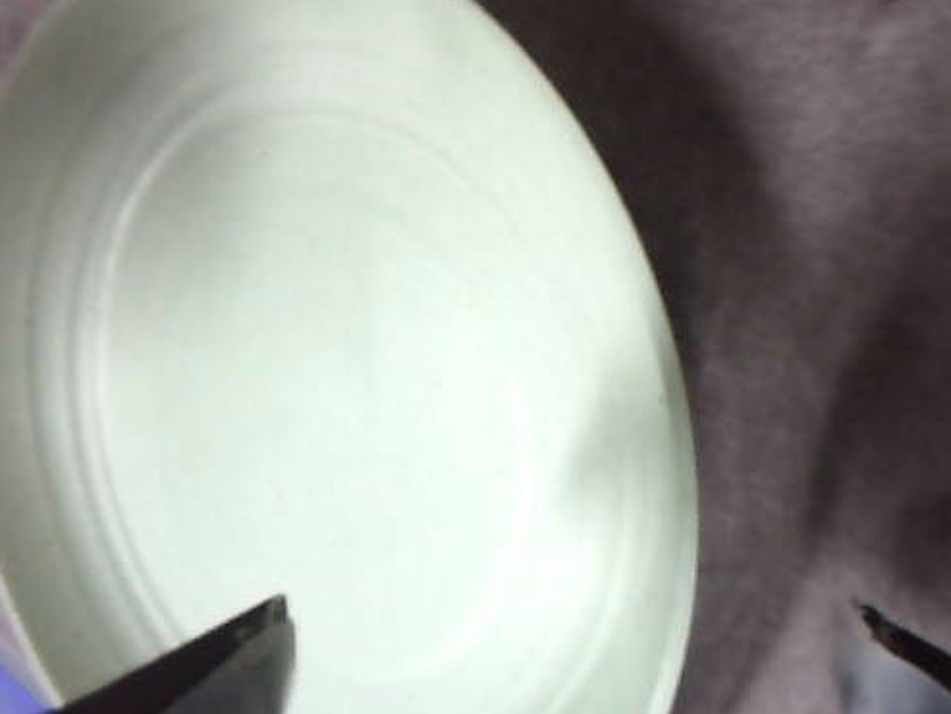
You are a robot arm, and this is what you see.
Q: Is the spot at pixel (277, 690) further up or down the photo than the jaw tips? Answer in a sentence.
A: In the photo, the spot at pixel (277, 690) appears further down.
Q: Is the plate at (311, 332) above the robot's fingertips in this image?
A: Yes.
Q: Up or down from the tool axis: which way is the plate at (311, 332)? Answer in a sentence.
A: It's up in the gripper's frame.
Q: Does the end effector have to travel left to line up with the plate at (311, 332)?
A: Yes
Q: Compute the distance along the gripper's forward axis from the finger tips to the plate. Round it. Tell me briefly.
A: Around 7 centimetres to go.
